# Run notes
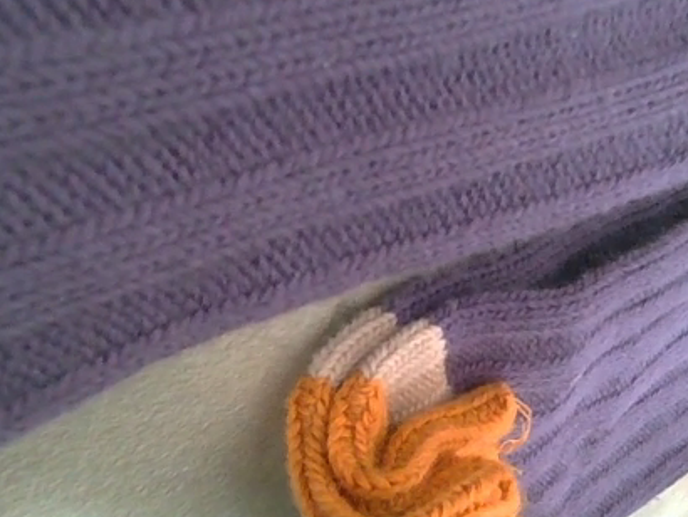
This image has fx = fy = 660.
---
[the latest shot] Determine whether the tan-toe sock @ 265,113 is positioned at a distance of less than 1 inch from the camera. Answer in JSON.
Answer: {"value": false}
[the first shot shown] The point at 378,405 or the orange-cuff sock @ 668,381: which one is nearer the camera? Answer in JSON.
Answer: {"value": "point at 378,405"}
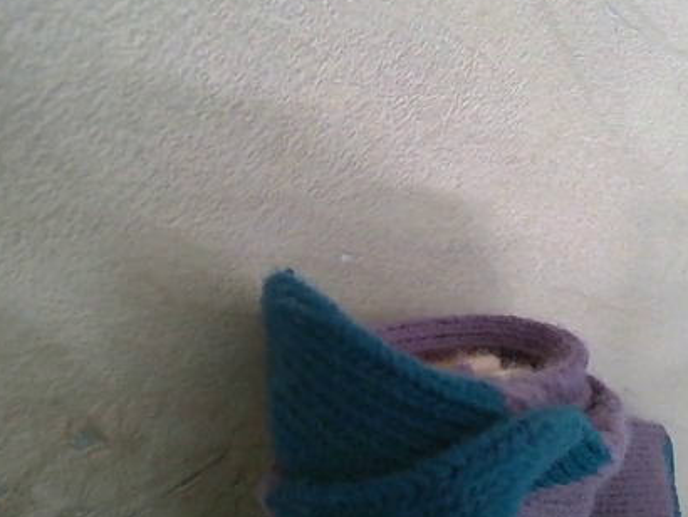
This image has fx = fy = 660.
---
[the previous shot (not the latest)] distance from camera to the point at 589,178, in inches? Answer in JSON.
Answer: {"value_in": 3}
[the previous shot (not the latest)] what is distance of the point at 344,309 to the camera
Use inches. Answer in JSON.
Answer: {"value_in": 3}
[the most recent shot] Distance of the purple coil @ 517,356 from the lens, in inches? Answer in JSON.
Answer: {"value_in": 4}
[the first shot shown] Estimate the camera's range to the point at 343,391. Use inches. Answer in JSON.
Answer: {"value_in": 3}
